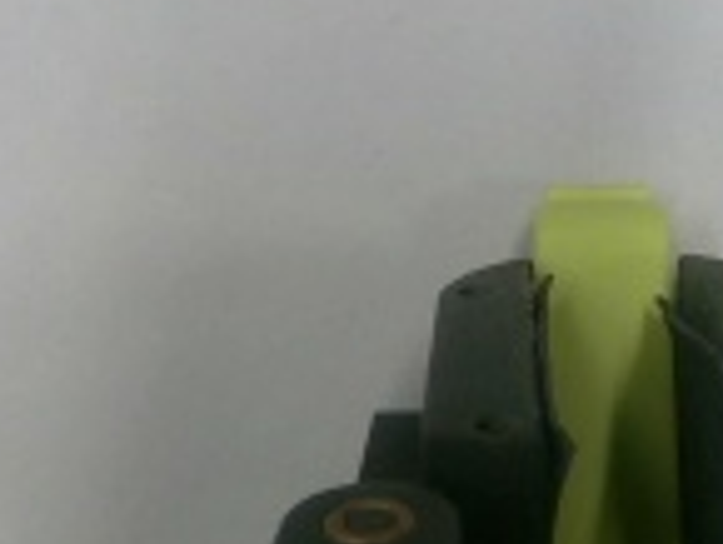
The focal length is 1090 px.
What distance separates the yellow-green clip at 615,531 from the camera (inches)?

I'd say 3.3 in.

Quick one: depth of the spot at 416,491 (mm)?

About 73 mm from the camera.

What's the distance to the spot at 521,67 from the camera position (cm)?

It's about 11.8 cm away.

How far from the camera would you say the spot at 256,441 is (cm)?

That's 11.0 cm.

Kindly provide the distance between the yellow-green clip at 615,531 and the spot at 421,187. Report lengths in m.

About 0.046 m, straight-line.

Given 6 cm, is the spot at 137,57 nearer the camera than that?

no

